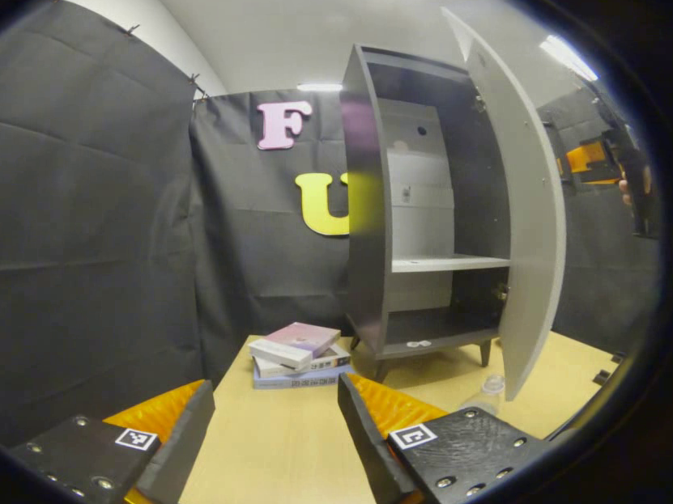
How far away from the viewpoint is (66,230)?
385 millimetres

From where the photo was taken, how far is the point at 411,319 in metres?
0.759

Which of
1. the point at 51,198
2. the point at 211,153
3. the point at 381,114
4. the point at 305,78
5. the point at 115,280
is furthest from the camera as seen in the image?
the point at 305,78

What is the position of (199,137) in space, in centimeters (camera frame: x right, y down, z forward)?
(-63.6, -64.9, 101.6)

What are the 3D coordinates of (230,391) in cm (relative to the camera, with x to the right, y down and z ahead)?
(-23.4, 39.9, 51.2)

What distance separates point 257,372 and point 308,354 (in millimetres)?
144

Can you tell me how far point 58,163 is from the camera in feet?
1.076

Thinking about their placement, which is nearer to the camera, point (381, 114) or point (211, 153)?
point (381, 114)

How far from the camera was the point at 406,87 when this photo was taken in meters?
0.689

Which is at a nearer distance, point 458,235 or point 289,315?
point 458,235

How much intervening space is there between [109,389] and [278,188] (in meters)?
1.136

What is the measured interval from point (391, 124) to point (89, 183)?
1027mm

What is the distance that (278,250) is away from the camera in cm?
107.2

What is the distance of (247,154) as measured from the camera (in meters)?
1.098

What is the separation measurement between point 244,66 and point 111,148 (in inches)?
99.77

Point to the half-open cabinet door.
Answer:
(526,217)

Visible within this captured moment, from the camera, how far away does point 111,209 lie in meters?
0.565

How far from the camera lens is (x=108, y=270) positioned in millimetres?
550
